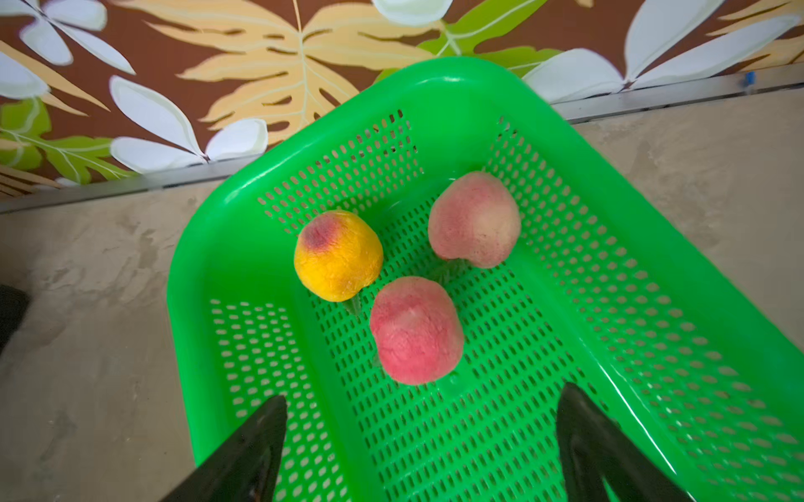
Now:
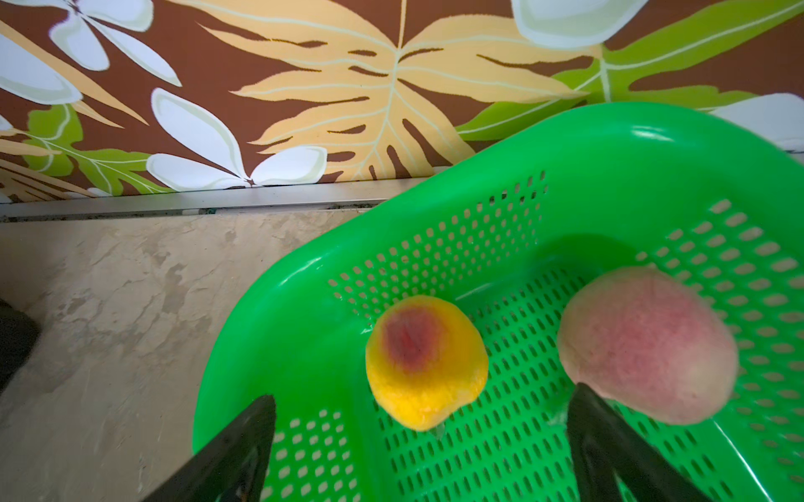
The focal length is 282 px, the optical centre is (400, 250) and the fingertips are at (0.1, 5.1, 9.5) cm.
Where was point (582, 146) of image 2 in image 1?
[420, 90]
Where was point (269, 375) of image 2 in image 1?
[221, 269]
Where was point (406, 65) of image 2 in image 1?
[309, 44]
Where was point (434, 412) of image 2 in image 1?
[337, 278]
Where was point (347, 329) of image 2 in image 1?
[284, 245]
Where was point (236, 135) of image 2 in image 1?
[187, 114]
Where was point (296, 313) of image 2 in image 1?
[237, 223]
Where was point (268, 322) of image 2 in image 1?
[216, 228]
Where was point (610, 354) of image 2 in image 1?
[443, 221]
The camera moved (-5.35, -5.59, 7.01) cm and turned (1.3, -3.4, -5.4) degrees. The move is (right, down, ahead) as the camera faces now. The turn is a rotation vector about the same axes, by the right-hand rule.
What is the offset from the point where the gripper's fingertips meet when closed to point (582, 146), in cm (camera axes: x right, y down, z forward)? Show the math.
Same point in image 1: (420, 90)
Lens distortion: small
Corrected for the turn = (420, 90) rotated by (-1.3, 3.4, 5.4) degrees = (451, 101)
Parallax in x = 451 − 582 = -131 px
Pixels from centre = 451 − 400 = 51 px
Depth = (focal length × move right − pixels from centre × move ahead) ÷ parallax = (282 × (-5.35) − 51 × 7.01) ÷ (-131) = (-1508.7 − 357.51) ÷ (-131) = -1866.21 ÷ (-131) = 14.2 cm
Right of the camera ≈ 9.1 cm
Down from the camera ≈ -4.9 cm
From the fingertips = (right, down, depth) − fingertips = (9.1, -4.9, 14.2) − (0.1, 5.1, 9.5) = (9.0, -10.0, 4.7) cm
Between the fingers? no
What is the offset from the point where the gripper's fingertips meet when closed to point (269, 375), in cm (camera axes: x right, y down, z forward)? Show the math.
Same point in image 1: (221, 269)
Lens distortion: small
Corrected for the turn = (221, 269) rotated by (-1.3, 3.4, 5.4) degrees = (242, 259)
Parallax in y = 259 − 375 = -116 px
Pixels from centre = 259 − 250 = 9 px
Depth = (focal length × move down − pixels from centre × move ahead) ÷ parallax = (282 × (-5.59) − 9 × 7.01) ÷ (-116) = (-1576.38 − 63.09) ÷ (-116) = -1639.47 ÷ (-116) = 14.1 cm
Right of the camera ≈ -6.6 cm
Down from the camera ≈ 5.8 cm
From the fingertips = (right, down, depth) − fingertips = (-6.6, 5.8, 14.1) − (0.1, 5.1, 9.5) = (-6.7, 0.7, 4.6) cm
Between the fingers? no
